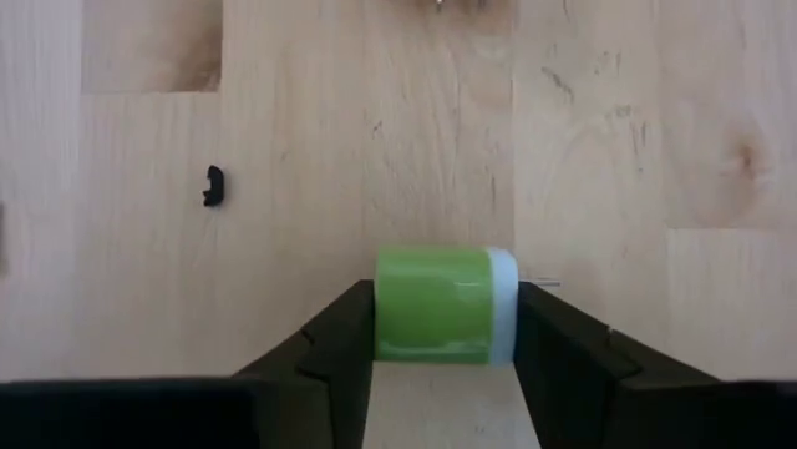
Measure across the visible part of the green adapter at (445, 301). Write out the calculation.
Actual size ≈ 2.8 cm
Opposite edges: (444, 363), (447, 247)
Size in pixels = √((447 - 444)² + (363 - 247)²) = 116 px
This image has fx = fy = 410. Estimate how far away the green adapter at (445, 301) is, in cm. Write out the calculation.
Depth = focal length · actual size / size in pixels = 410 · 2.8 / 116 = 9.9 cm
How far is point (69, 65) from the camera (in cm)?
13.5
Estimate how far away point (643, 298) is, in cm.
12.3
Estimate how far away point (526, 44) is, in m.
0.128
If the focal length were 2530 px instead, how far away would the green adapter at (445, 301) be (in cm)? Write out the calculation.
Depth = focal length · actual size / size in pixels = 2530 · 2.8 / 116 = 61.1 cm
